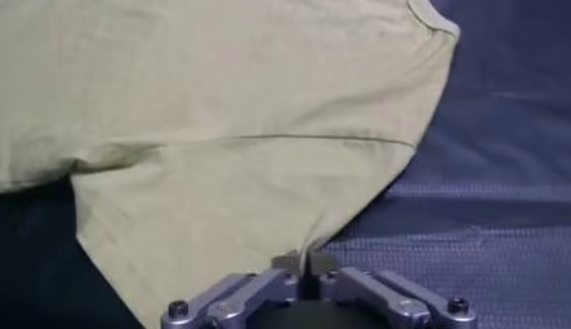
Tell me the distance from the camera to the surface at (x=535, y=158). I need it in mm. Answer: 270
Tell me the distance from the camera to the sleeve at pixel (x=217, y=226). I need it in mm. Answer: 268
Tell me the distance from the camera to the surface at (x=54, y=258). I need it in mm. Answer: 258
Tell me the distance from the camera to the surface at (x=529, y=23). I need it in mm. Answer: 355
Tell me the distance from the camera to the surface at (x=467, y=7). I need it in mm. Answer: 378
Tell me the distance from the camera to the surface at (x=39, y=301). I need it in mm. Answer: 244
